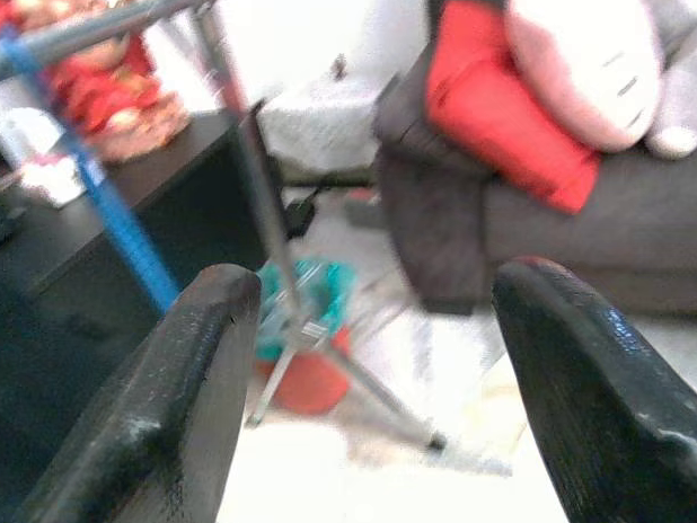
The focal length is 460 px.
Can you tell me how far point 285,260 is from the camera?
68.8 cm

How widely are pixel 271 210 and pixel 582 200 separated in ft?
1.821

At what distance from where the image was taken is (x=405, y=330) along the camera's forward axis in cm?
115.5

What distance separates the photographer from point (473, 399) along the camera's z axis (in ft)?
3.168

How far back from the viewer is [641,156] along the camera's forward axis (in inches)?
31.55

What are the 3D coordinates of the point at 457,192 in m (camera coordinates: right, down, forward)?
(0.213, -0.136, 0.897)

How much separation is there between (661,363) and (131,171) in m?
0.963

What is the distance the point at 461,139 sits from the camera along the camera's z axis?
2.547ft

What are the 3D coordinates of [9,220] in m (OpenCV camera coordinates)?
(-0.557, -0.068, 0.752)

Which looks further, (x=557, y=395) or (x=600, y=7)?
(x=600, y=7)

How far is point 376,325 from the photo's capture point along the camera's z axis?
1188mm

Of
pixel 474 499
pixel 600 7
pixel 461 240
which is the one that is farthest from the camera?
pixel 461 240

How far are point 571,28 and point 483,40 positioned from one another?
177 millimetres

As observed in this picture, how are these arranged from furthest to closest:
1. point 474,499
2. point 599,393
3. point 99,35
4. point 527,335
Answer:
1. point 474,499
2. point 99,35
3. point 527,335
4. point 599,393

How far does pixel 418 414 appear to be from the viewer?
0.967m

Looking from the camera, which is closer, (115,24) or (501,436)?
(115,24)

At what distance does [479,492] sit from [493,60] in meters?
0.757

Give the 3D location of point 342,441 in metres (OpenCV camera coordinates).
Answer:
(-0.013, 0.373, 0.956)

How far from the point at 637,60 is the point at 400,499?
0.845 metres

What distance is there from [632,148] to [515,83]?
24.6 cm

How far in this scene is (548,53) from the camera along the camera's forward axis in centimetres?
70.8

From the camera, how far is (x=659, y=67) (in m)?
0.806

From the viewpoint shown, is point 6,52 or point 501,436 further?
point 501,436
